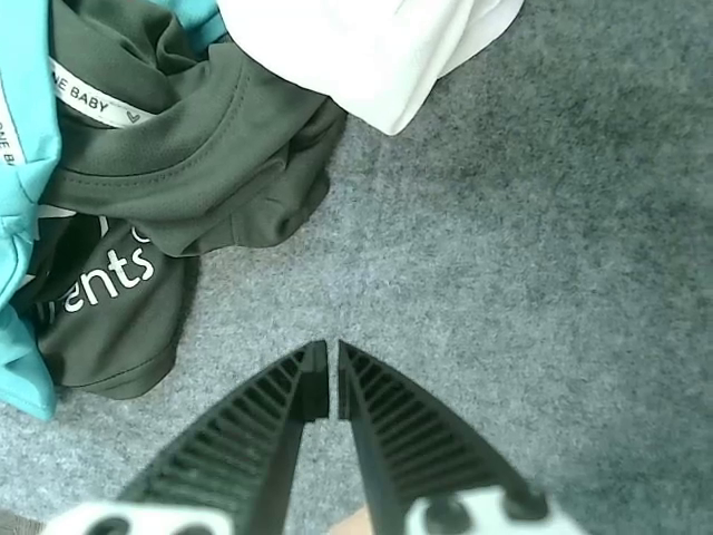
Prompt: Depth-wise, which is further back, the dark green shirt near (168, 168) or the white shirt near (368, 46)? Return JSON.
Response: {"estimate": "dark green shirt"}

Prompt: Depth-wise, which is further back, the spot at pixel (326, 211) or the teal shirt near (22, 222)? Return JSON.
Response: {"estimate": "spot at pixel (326, 211)"}

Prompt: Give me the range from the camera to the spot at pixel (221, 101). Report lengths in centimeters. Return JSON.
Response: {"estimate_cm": 19.9}

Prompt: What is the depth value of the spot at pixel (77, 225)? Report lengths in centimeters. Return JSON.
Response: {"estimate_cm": 20.7}

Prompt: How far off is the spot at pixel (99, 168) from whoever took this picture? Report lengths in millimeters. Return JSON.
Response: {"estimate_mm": 187}

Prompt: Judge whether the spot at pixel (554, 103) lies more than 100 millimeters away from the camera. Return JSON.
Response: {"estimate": true}

